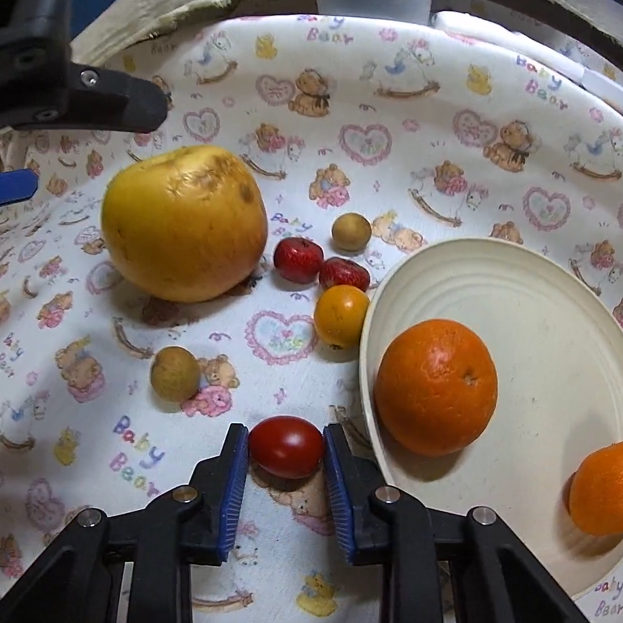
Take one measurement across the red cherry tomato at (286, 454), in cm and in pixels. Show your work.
Real span ≈ 2.3 cm
Opposite edges: (286, 416), (286, 478)
Span in pixels = 478 − 416 = 62 px
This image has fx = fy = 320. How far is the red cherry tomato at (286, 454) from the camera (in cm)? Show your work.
Distance from the camera = focal length × real span ÷ span in pixels = 320 × 2.3 ÷ 62 = 11.9 cm
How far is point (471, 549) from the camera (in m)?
0.055
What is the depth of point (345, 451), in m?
0.099
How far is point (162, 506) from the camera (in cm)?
6.8
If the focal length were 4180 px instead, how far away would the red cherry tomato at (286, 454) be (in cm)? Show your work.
Distance from the camera = focal length × real span ÷ span in pixels = 4180 × 2.3 ÷ 62 = 155.1 cm
